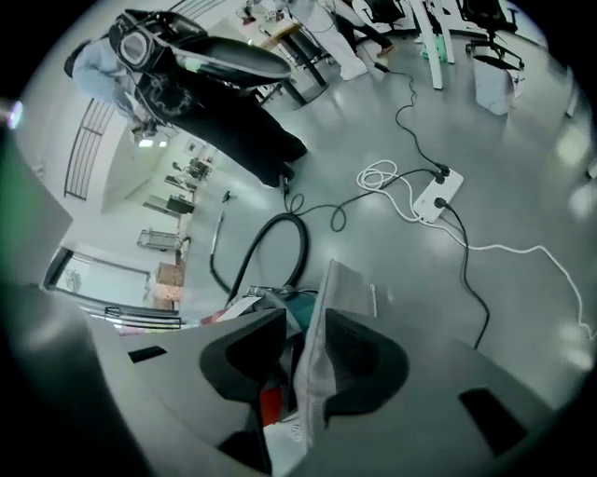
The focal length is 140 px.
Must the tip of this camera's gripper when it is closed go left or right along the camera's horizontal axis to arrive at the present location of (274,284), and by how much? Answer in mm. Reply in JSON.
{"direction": "left", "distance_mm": 137}

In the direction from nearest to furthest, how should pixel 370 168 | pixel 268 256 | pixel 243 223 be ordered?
1. pixel 370 168
2. pixel 268 256
3. pixel 243 223

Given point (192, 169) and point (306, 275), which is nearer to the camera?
point (306, 275)

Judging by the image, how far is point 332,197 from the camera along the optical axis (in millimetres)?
640

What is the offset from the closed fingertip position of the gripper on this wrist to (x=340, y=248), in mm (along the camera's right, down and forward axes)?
(157, -18, 448)

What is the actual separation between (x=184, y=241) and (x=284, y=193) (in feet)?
8.62

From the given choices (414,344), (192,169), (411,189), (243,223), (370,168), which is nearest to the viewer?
(414,344)

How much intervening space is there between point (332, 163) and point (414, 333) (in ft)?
2.70

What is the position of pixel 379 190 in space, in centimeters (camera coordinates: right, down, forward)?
(30.8, -19.8, 51.1)

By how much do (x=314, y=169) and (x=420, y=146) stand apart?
0.55 m

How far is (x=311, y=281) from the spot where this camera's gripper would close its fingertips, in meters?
0.50

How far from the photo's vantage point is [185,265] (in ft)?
6.78

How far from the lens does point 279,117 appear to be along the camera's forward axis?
139.0cm

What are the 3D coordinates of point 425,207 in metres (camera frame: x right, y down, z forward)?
(0.414, -0.109, 0.380)

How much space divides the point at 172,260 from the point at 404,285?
354.2 cm

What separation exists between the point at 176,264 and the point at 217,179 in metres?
1.86

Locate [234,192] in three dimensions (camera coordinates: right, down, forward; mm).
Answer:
(-738, -514, 1404)

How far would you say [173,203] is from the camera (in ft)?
9.68

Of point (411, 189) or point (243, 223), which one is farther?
point (243, 223)

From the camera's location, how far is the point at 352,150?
64.6 cm

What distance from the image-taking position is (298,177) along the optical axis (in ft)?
2.70

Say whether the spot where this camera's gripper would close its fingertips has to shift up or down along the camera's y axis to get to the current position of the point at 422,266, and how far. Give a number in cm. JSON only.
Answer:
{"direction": "down", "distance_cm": 3.4}

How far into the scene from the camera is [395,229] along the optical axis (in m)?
0.45

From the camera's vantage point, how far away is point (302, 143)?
0.83 metres

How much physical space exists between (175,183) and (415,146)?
217.74 inches

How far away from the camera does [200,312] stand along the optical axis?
4.041 feet

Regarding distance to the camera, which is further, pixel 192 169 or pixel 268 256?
pixel 192 169
